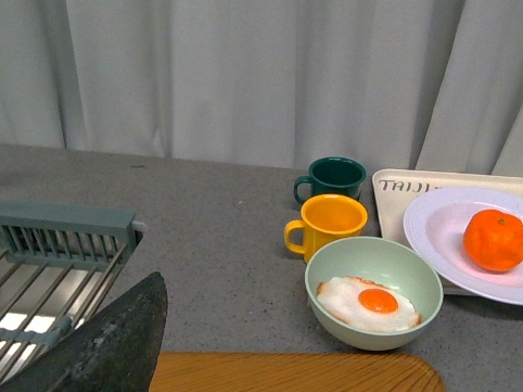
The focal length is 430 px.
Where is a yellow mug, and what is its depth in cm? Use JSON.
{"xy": [332, 216], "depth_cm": 52.3}
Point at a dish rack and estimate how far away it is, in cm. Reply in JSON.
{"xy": [40, 274], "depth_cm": 58.1}
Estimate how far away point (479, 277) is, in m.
0.51
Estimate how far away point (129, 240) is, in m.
0.58
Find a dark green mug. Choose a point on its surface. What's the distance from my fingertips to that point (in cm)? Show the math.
Where the fingertips would meet: pixel (348, 288), depth ≈ 10.2 cm
Dark green mug: pixel (334, 175), depth ≈ 60.4 cm
Ahead = object depth - fingertip depth = 60.4 - 10.2 = 50.2 cm
Right of the fingertips ≈ 3.2 cm
Down from the fingertips ≈ -6.6 cm
Distance = √(ahead² + right² + down²) = √(50.2² + 3.2² + (-6.6)²) = 50.7 cm
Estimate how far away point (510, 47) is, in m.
0.59
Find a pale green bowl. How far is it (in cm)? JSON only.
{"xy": [378, 260], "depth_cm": 47.4}
